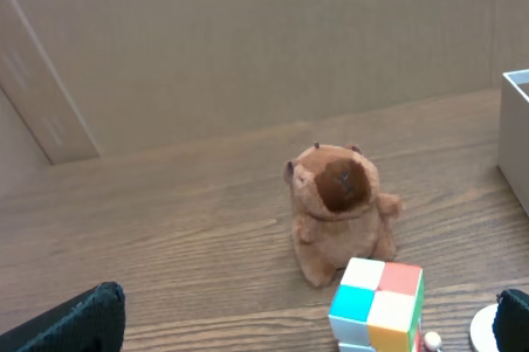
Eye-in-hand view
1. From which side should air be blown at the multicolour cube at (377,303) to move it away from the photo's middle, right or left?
Left.
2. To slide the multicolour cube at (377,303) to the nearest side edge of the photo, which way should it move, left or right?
Right.
